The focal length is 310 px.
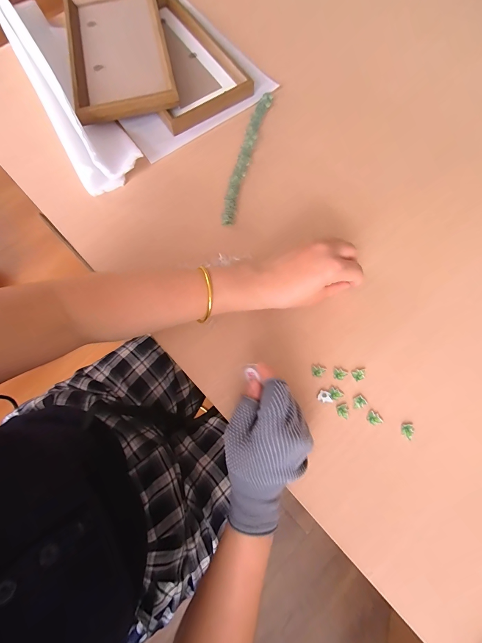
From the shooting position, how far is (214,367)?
374mm

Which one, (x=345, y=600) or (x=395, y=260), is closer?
(x=395, y=260)

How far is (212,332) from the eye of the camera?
1.253 feet

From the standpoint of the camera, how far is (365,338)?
37.6cm

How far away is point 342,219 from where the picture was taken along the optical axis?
16.51 inches

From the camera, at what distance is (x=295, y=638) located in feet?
2.87

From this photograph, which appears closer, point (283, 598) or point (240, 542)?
point (240, 542)

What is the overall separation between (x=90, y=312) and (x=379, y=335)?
32.9 centimetres

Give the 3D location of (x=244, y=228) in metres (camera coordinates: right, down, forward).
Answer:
(0.004, -0.128, 0.418)

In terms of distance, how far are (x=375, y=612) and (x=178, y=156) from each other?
1.26 m

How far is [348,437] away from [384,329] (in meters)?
0.14

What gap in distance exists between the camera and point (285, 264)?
32.8 centimetres

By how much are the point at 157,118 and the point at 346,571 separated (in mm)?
1239

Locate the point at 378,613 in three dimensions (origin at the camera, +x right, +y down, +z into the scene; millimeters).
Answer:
(397, 840, 881)

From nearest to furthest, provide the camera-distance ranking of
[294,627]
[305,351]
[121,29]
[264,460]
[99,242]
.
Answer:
[264,460], [305,351], [99,242], [121,29], [294,627]

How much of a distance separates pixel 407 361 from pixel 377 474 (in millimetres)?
135

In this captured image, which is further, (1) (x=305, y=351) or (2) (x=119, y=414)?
(2) (x=119, y=414)

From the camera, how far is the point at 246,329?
38.0cm

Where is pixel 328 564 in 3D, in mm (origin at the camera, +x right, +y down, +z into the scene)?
(268, 747, 942)

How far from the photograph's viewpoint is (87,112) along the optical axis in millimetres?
430

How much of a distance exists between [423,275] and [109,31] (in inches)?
25.16

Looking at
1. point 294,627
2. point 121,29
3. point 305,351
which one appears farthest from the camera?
point 294,627

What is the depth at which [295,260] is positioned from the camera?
0.32 meters
